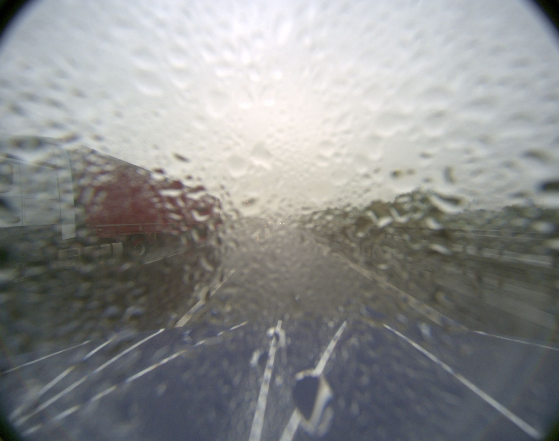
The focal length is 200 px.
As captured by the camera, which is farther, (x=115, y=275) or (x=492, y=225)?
(x=492, y=225)

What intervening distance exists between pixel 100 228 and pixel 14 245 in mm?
2083

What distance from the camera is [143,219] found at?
855cm

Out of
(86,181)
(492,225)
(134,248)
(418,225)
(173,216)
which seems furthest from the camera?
(418,225)

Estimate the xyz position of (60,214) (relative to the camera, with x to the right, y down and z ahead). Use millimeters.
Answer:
(-6031, -226, 5385)

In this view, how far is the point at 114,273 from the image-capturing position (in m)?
6.65

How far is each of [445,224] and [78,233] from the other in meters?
58.5

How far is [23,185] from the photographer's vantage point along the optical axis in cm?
467

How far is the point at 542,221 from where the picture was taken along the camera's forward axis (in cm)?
2115

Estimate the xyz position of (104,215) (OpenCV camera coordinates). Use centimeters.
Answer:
(-596, -25, 665)

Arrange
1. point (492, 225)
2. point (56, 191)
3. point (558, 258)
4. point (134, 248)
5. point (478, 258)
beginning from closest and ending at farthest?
point (558, 258) → point (56, 191) → point (134, 248) → point (478, 258) → point (492, 225)

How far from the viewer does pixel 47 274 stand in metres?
4.98

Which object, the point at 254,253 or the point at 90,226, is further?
the point at 254,253

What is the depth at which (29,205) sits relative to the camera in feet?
15.5

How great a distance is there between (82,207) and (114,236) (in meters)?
1.37

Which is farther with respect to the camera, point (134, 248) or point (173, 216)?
point (173, 216)

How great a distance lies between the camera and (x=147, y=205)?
29.0 feet

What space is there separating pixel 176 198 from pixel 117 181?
13.6 feet

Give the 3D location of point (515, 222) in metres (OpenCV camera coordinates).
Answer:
(27.55, -0.02, 22.99)

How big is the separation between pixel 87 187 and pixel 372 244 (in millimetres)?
10729

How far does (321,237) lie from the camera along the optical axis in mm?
18555

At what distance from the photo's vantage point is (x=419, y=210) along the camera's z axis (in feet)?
188

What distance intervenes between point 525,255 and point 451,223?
53.7 meters
